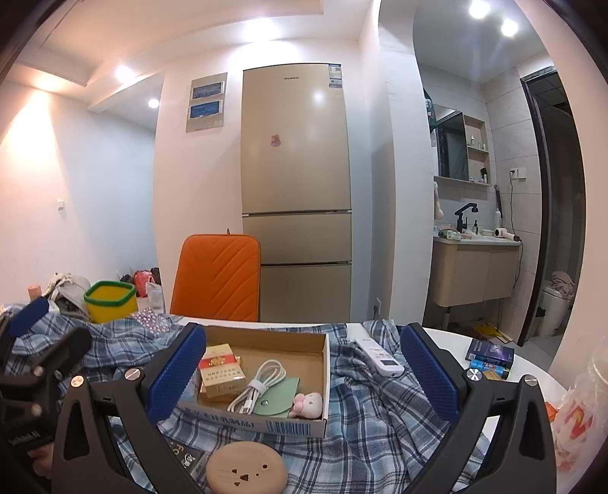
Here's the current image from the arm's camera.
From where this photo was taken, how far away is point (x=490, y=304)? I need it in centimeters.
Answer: about 158.0 centimeters
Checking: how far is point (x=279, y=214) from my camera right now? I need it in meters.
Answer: about 1.075 meters
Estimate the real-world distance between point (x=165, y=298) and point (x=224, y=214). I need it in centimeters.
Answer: about 91.9 centimeters
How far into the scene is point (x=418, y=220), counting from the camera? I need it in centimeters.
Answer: about 113.7 centimeters
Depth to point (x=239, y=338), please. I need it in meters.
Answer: about 0.391 meters
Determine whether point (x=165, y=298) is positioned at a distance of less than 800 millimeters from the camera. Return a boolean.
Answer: false
